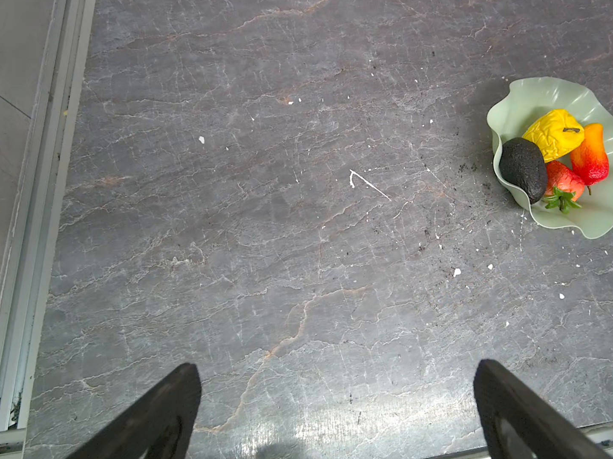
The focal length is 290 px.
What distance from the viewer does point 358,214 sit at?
37.5cm

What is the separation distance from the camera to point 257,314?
346 mm

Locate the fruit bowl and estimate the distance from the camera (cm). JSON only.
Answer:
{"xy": [593, 224], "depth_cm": 33.3}

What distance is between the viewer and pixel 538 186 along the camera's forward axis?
0.355 metres

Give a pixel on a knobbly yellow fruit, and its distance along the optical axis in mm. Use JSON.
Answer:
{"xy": [553, 133], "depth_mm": 356}

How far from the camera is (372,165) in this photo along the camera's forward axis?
1.279 feet

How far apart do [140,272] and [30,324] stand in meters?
0.117

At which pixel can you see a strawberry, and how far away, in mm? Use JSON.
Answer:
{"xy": [563, 182], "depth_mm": 358}

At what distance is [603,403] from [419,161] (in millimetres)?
388

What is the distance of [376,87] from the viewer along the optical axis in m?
0.416

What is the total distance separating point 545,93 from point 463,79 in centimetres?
11.9

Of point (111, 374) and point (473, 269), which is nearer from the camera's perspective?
point (111, 374)

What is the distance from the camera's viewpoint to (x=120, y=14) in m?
0.414

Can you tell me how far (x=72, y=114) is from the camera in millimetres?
385

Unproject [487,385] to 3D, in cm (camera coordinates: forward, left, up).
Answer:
(8.3, -5.6, -4.5)

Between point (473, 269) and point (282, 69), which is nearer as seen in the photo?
point (473, 269)

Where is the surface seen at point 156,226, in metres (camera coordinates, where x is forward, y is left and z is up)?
(0.361, 0.174, 0.004)

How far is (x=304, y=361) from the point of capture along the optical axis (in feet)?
1.107

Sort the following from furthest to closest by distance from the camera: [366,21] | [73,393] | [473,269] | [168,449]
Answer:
[366,21]
[473,269]
[73,393]
[168,449]

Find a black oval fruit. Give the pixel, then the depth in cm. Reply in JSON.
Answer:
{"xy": [523, 169], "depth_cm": 35.9}

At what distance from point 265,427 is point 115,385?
16.2 centimetres
